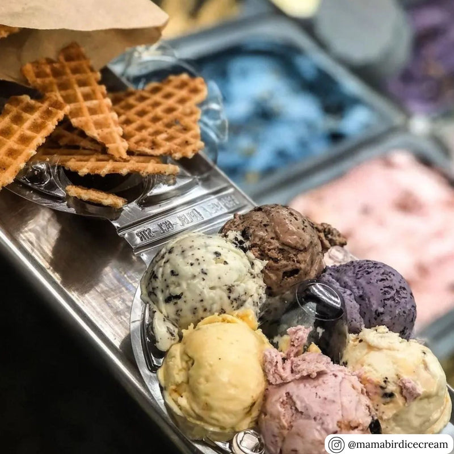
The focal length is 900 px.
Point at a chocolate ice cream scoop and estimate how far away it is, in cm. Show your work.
Pixel: (285, 244)
Endpoints: (231, 219), (324, 265)
Apparent size = √((324 − 231)² + (265 − 219)²) = 104 px
Physical size ≈ 5.1 cm
Distance from the camera = focal length × physical size / apparent size = 900 × 5.1 / 104 = 44.1 cm
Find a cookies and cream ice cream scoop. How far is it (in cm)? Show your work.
Pixel: (200, 283)
Endpoints: (148, 303), (260, 260)
Apparent size = √((260 − 148)² + (303 − 260)²) = 120 px
Physical size ≈ 5.5 cm
Distance from the camera = focal length × physical size / apparent size = 900 × 5.5 / 120 = 41.2 cm
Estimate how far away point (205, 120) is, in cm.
58.6
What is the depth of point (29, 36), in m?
0.525
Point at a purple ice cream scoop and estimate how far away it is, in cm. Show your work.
Pixel: (374, 296)
Endpoints: (327, 267), (413, 323)
Apparent size = √((413 − 327)² + (323 − 267)²) = 103 px
Physical size ≈ 5.0 cm
Distance from the camera = focal length × physical size / apparent size = 900 × 5.0 / 103 = 43.7 cm
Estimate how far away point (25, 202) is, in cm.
48.6
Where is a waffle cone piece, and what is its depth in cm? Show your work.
Pixel: (104, 163)
Endpoints: (34, 156), (177, 169)
Apparent size = √((177 − 34)² + (169 − 156)²) = 144 px
Physical size ≈ 7.8 cm
Distance from the camera = focal length × physical size / apparent size = 900 × 7.8 / 144 = 48.8 cm
